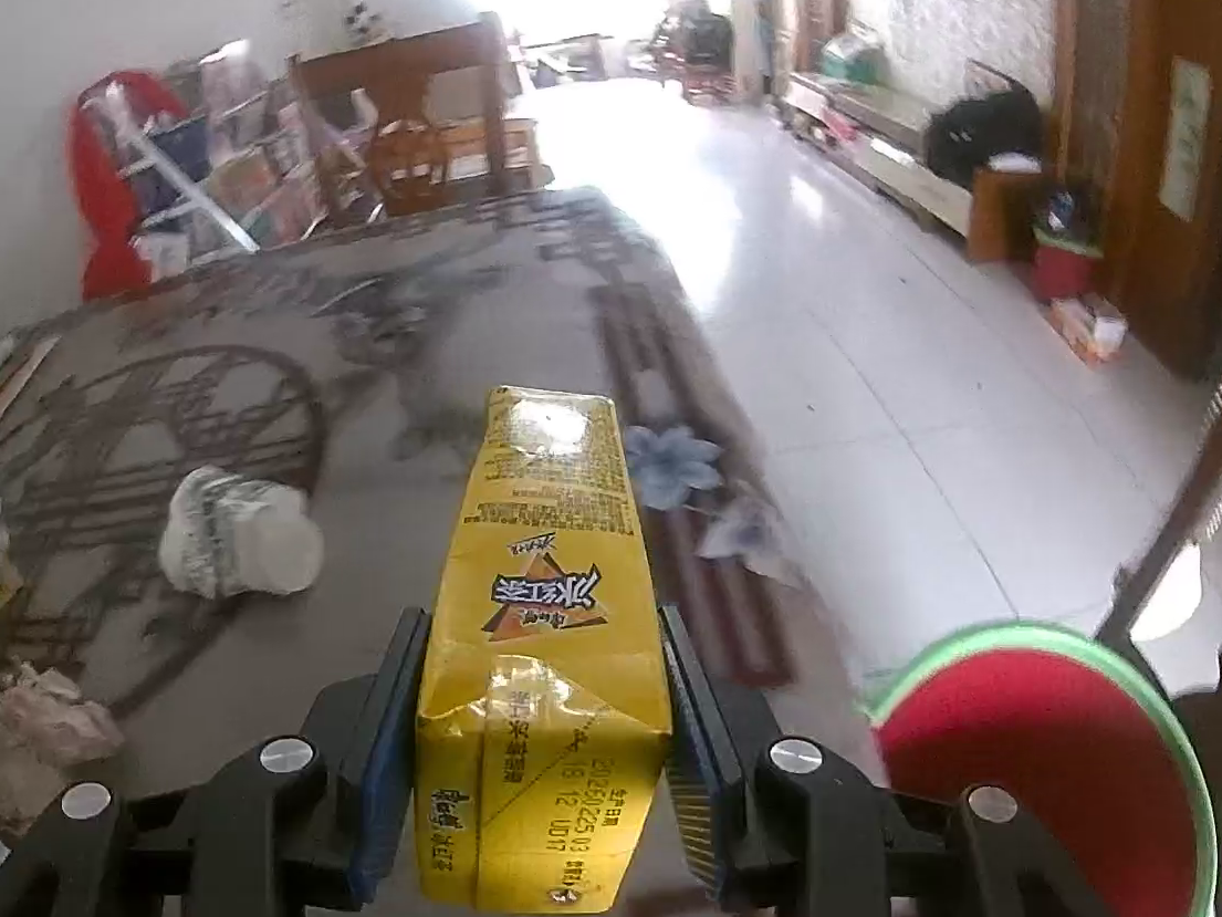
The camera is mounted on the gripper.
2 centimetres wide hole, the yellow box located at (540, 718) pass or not No
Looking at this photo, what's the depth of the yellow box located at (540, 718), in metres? 0.09
